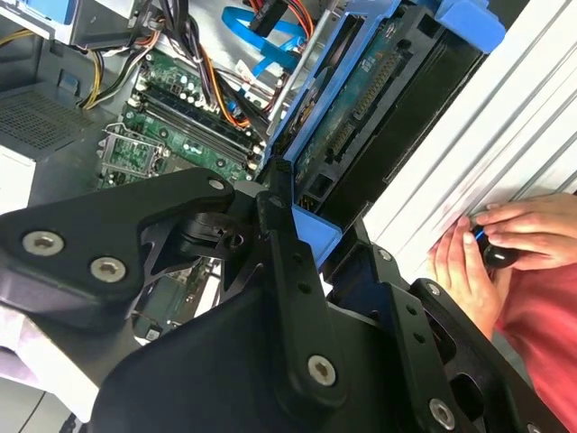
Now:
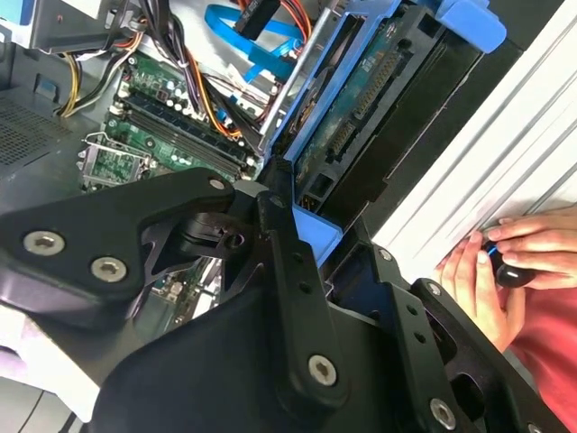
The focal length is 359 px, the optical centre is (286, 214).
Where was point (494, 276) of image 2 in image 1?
[482, 257]
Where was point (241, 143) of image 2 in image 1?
[248, 133]
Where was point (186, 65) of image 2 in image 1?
[200, 60]
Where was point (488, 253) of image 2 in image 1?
[476, 236]
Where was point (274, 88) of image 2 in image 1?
[279, 81]
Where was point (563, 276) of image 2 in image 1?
[544, 257]
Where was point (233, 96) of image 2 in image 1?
[241, 89]
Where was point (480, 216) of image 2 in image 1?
[469, 202]
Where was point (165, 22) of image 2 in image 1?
[183, 22]
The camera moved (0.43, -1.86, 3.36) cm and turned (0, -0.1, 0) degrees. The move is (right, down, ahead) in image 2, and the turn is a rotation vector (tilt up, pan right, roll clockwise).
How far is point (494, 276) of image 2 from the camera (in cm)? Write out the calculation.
Same point in image 1: (482, 257)
Lens distortion: small
With the camera's turn undone = (482, 257) rotated by (0, 0.1, 0) degrees = (483, 257)
Disparity in y = 257 - 276 = -19 px
Pixels from centre = 257 - 214 = 43 px
Depth = (focal length * move down - pixels from centre * move ahead) / disparity = (359 * (-1.86) - 43 * 3.36) / (-19) = (-667.74 - 144.48) / (-19) = -812.22 / (-19) = 42.7 cm
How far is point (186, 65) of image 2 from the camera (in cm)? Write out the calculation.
Same point in image 1: (200, 60)
Lens distortion: small
With the camera's turn undone = (200, 60) rotated by (0, 0.1, 0) degrees = (201, 60)
Disparity in x = 201 - 186 = 15 px
Pixels from centre = 201 - 286 = -85 px
Depth = (focal length * move right - pixels from centre * move ahead) / disparity = (359 * 0.43 - (-85) * 3.36) / 15 = (154.37 - (-285.6)) / 15 = 439.97 / 15 = 29.3 cm
